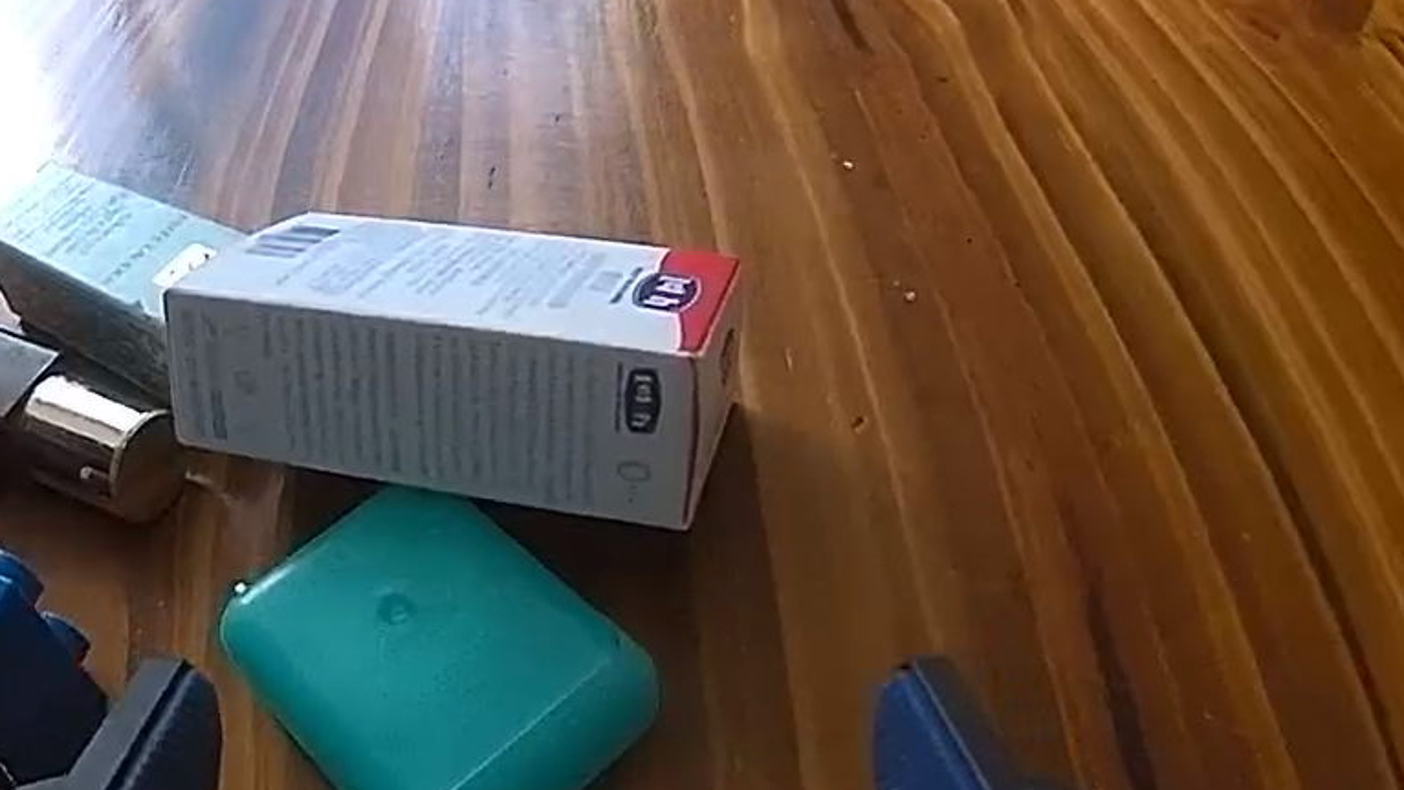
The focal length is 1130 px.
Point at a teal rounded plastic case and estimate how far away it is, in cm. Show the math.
Location: (435, 680)
Endpoints: (319, 771), (550, 570)
Size in the image = √((550 - 319)² + (771 - 570)²) = 306 px
True size ≈ 3.8 cm
Distance from the camera = focal length × true size / size in the image = 1130 × 3.8 / 306 = 14.0 cm
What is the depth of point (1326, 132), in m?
0.215
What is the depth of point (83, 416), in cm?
16.6
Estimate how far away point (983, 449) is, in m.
0.167
